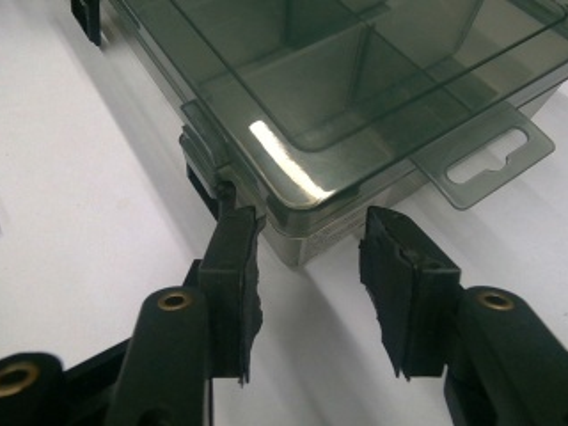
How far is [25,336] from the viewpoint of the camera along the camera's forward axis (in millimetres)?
119

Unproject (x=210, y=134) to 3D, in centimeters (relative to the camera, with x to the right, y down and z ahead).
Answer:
(-2.1, -2.2, 10.8)

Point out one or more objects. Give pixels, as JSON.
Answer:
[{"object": "box", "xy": [364, 80]}]

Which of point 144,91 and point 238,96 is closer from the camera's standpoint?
point 238,96

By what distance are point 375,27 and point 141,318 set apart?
11.7 cm

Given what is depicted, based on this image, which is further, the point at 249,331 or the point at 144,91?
the point at 144,91

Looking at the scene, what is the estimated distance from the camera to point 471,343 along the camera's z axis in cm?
6.1

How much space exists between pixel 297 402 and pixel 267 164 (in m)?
0.070

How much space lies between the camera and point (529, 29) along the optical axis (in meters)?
0.130

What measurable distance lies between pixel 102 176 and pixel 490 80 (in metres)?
0.139

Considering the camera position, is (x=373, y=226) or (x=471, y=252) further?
(x=471, y=252)

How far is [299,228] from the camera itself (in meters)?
0.096

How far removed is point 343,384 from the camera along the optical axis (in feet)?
0.378

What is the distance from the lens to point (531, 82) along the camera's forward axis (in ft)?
0.383

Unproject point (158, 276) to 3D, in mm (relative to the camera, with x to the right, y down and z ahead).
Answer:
(-42, 21, 130)

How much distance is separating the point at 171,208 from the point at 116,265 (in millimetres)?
28

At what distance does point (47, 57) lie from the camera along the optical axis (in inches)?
7.06

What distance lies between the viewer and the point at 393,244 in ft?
0.259
